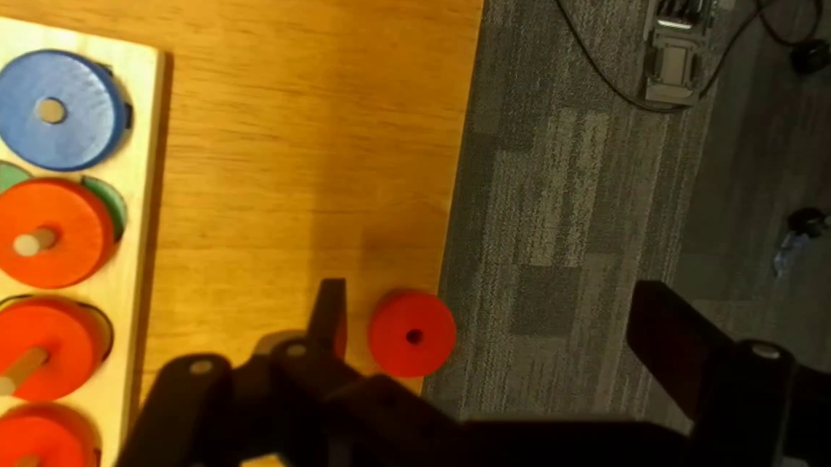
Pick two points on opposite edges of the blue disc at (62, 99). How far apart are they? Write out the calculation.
Actual size: about 3.8 cm
Edge pixels: (32, 164), (83, 56)
Apparent size = sqrt((83 - 32)^2 + (164 - 56)^2) = 119 px
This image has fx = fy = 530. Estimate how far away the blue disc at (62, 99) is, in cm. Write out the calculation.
Depth = focal length * actual size / apparent size = 530 * 3.8 / 119 = 16.9 cm
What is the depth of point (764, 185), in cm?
126.7
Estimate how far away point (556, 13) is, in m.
1.094
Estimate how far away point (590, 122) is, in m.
1.157
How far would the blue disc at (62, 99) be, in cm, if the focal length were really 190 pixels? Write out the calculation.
Depth = focal length * actual size / apparent size = 190 * 3.8 / 119 = 6.1 cm
